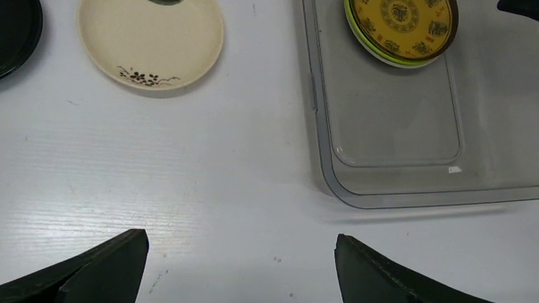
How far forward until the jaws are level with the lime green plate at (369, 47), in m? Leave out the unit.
0.325
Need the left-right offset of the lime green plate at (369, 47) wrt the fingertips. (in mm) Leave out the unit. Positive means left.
-142
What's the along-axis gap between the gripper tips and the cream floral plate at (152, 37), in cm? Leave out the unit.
29.5
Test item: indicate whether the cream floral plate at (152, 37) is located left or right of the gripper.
left
